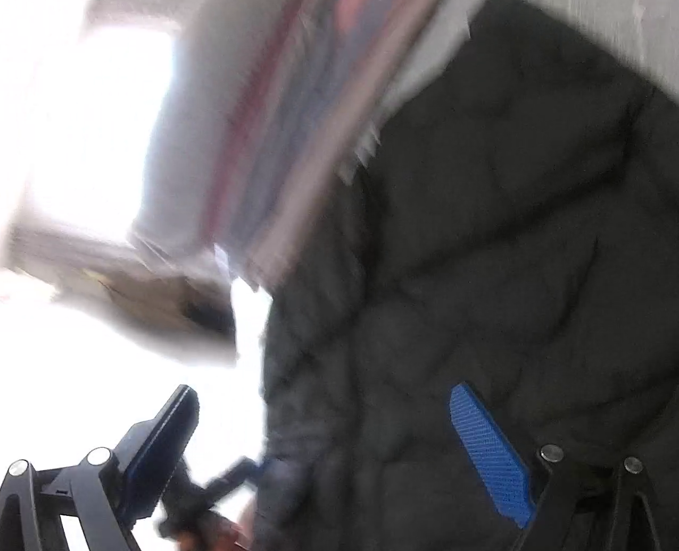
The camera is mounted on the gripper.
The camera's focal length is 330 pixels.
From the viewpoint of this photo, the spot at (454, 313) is 182 millimeters away.
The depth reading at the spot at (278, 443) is 393 millimeters.
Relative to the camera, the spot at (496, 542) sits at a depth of 92 millimeters.
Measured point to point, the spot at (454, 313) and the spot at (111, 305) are 2608 millimeters apart.
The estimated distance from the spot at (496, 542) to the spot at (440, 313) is 136 millimeters.
